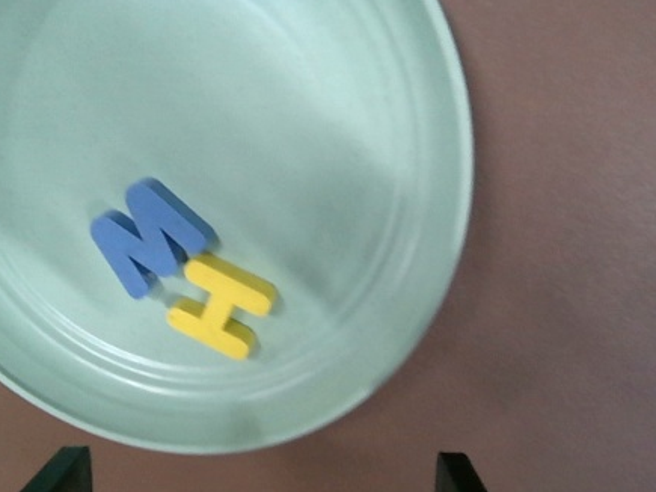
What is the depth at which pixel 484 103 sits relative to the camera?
0.174 metres

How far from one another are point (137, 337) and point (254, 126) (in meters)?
0.092

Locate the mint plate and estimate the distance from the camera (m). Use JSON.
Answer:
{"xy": [426, 74], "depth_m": 0.160}

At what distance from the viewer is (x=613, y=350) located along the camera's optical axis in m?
0.191

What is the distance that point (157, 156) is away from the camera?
0.634ft

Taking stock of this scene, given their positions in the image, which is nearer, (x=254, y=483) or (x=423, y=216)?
(x=423, y=216)

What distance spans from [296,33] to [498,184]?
0.248ft

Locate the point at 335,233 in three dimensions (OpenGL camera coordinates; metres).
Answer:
(0.002, 0.004, -0.190)

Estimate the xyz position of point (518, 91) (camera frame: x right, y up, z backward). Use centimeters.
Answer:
(5.5, 4.4, -17.2)

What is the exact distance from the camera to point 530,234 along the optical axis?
0.604ft

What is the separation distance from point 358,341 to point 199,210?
0.225ft

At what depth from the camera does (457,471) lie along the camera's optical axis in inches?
5.38

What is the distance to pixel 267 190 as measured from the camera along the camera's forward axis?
0.624 feet

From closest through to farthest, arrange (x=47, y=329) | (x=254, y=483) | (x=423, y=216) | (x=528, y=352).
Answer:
(x=423, y=216) → (x=528, y=352) → (x=47, y=329) → (x=254, y=483)

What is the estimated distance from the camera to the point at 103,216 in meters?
0.196

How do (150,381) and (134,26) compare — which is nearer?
(134,26)

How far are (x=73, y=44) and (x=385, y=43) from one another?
3.98 inches

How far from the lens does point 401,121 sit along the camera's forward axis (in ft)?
0.566
